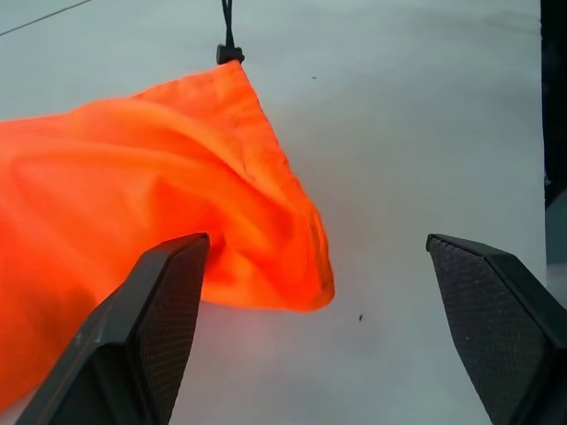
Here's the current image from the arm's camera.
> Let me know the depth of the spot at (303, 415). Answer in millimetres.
It's about 122 mm away.
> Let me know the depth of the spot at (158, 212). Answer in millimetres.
It's about 112 mm away.
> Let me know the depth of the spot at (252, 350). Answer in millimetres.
It's about 133 mm away.
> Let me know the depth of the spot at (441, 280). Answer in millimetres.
It's about 97 mm away.
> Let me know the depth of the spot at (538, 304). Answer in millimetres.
It's about 64 mm away.
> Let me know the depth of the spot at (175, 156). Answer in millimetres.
It's about 119 mm away.
